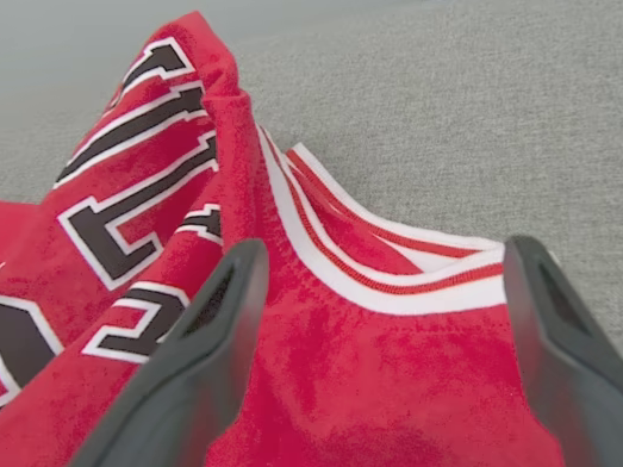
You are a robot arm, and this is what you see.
**Does the point at (477, 342) or the point at (138, 161) sit farther from the camera? Answer in a sentence.**
The point at (138, 161) lies farther out.

**Tell me the distance between the camera and the point at (330, 190). Tell me briefly.**
0.209 metres, roughly.

**Checking: how far is the point at (138, 161) from the point at (290, 94)? Answer in a sentence.**
My estimate is 0.123 metres.

